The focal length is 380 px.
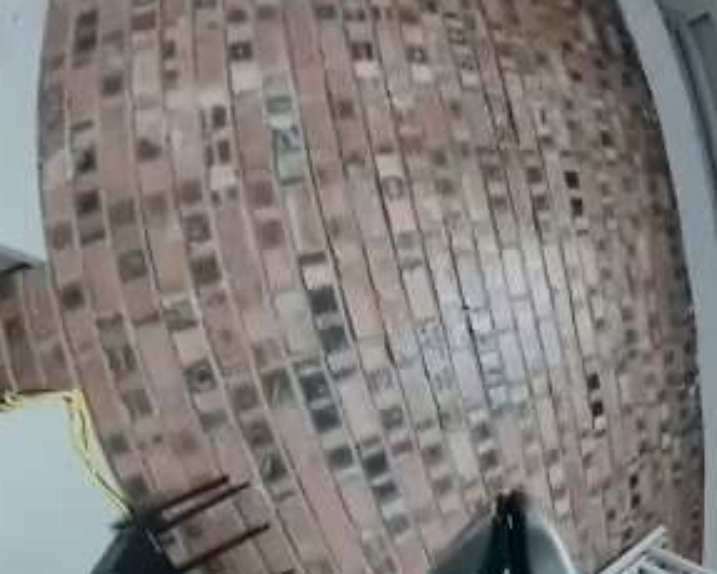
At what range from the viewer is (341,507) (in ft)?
2.584

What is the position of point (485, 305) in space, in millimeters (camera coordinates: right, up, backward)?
(317, -39, -938)

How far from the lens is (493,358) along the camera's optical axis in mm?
919

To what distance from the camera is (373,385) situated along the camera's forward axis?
0.851 meters

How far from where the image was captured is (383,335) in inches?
34.40

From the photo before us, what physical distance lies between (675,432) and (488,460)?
2.947ft

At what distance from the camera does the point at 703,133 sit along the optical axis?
1.554 m

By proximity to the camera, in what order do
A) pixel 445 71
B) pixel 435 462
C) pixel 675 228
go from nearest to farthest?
pixel 435 462 < pixel 445 71 < pixel 675 228

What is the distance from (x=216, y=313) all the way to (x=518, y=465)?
83.5 cm

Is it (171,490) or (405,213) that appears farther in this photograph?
(405,213)

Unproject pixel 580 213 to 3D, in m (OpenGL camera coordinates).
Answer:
(0.650, 0.261, -1.052)

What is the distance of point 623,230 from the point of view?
1085 mm

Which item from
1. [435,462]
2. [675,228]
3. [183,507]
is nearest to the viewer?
[183,507]

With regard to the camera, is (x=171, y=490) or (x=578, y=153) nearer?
(x=171, y=490)

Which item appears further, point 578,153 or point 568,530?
point 578,153

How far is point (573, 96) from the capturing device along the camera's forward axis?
1.114m

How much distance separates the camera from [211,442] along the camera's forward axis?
2.515ft

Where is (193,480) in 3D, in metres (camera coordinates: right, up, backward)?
(-0.367, -0.373, -0.746)

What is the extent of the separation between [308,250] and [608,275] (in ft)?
2.927

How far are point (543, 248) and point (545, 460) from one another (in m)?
0.624

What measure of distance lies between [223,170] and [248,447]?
1.892 ft

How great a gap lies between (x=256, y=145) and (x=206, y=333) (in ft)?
1.331

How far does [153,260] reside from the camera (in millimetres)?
806
